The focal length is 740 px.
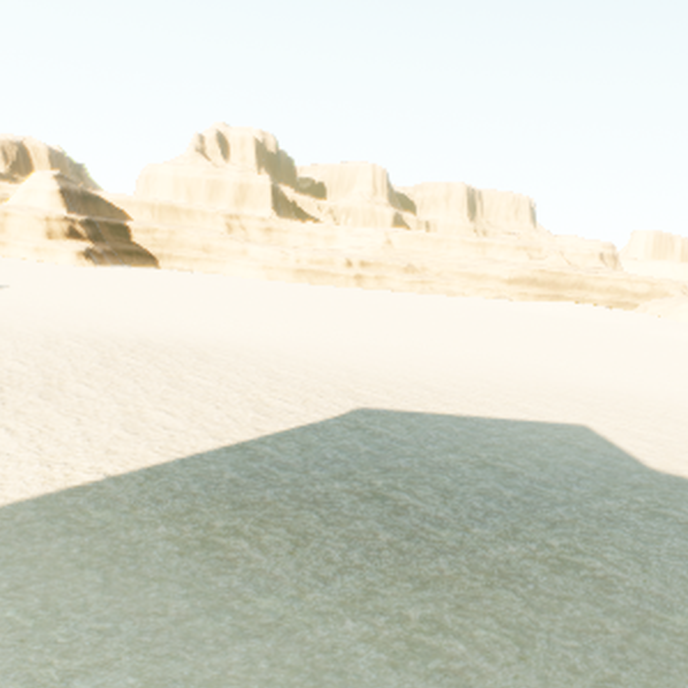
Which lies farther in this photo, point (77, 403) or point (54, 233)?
point (54, 233)

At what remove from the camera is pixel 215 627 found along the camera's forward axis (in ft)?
26.0

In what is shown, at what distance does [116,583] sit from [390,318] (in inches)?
1768

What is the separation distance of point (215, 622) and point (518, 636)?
3492mm

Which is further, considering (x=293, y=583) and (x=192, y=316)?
(x=192, y=316)

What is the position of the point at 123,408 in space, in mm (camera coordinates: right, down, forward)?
(-5238, 1677, 18095)

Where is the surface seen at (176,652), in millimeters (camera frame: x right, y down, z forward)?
(-1708, 3193, 7353)

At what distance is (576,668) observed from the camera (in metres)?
7.47

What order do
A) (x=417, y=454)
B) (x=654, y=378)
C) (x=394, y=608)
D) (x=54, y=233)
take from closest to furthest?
(x=394, y=608) < (x=417, y=454) < (x=654, y=378) < (x=54, y=233)

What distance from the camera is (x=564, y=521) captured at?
484 inches

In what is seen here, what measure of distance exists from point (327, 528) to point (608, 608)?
431cm

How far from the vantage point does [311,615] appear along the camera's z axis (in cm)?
831

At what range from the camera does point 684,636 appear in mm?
8356

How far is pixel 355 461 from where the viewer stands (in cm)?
1507

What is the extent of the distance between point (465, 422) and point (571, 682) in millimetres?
12805

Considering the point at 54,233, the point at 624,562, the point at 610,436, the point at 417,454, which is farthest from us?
the point at 54,233

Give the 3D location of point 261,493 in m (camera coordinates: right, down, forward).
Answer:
(-1.39, 2.64, 12.57)

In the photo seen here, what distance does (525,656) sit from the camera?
25.1ft

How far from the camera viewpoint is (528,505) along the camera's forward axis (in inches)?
514

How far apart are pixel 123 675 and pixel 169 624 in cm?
104

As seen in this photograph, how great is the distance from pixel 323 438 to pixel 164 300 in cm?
3546

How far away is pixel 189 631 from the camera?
779cm

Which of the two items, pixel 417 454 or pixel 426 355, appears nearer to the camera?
pixel 417 454
